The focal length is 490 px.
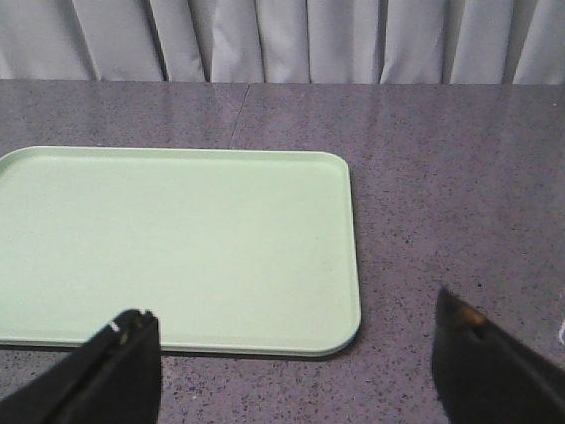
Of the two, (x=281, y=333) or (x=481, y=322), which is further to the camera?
(x=281, y=333)

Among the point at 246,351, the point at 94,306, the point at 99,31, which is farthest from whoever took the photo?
the point at 99,31

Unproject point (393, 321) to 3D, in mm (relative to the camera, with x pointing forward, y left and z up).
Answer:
(365, -82, -81)

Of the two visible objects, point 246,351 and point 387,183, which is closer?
point 246,351

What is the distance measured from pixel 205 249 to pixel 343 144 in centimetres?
23.8

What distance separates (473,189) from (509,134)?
14.0 cm

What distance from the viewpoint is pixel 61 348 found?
0.353 meters

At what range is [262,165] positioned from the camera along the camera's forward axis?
0.535 metres

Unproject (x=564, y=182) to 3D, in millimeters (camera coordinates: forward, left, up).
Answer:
(508, -288, 30)

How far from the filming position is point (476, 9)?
662mm

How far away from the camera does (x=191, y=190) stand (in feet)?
1.620

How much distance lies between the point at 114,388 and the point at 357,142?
52.1 cm

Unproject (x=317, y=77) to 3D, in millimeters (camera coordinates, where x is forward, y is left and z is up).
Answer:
(738, -53, 202)

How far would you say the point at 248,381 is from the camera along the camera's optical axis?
1.074 feet

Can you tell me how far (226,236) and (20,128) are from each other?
36.6 centimetres

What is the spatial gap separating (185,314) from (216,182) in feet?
0.571

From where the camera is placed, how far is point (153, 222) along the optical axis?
454mm

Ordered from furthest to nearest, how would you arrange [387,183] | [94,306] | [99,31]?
[99,31]
[387,183]
[94,306]

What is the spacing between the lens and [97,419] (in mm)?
85

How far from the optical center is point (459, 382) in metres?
0.101

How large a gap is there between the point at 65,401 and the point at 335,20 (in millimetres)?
688

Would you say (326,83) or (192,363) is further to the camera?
(326,83)

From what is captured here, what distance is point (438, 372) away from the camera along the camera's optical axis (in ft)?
0.370
